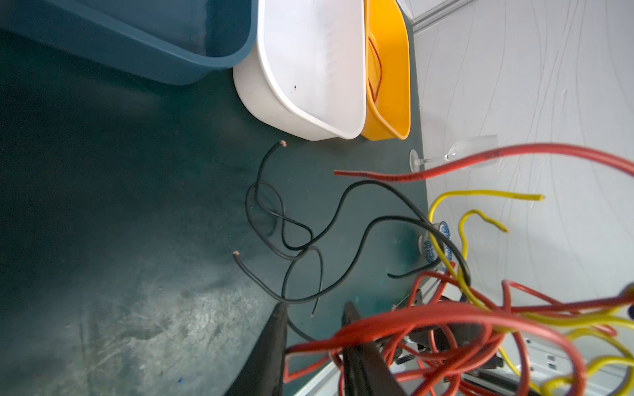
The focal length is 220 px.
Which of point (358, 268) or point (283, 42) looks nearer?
point (283, 42)

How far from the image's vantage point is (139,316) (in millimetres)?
154

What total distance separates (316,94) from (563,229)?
2.122ft

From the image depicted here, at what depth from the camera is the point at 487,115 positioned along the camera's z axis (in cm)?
61.5

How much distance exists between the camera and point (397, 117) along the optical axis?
16.65 inches

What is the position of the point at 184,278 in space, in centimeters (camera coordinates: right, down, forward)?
(-10.2, 6.6, 17.7)

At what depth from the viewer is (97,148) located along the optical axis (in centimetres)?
14.5

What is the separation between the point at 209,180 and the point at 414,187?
533mm

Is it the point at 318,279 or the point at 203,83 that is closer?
the point at 203,83

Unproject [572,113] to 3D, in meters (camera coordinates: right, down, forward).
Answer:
(0.596, -0.165, 0.509)

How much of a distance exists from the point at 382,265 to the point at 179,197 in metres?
0.36

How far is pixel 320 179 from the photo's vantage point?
0.31 m

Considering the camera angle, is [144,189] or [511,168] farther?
[511,168]

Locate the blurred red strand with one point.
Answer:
[315,346]

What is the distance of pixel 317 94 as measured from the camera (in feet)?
1.03

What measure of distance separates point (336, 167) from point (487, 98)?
56.4 centimetres

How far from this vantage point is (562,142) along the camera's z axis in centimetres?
51.8

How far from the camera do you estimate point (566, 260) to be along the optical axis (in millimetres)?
511
